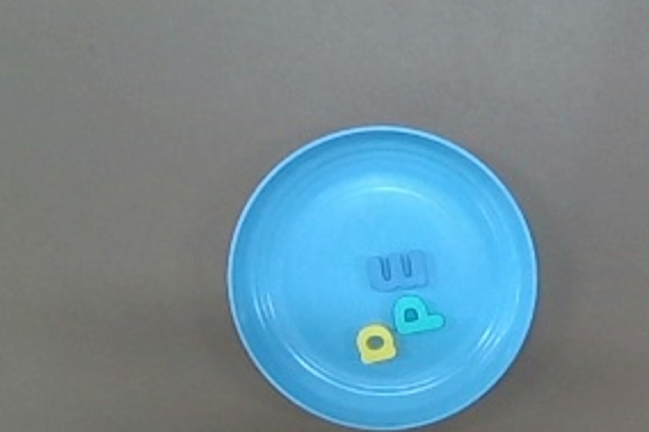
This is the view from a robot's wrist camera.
Is the breadth of the blue plate near (385, 280) smaller than 0.08 m?
Answer:
No.
i need the depth for the blue plate near (385, 280)
Answer:
About 0.589 m.
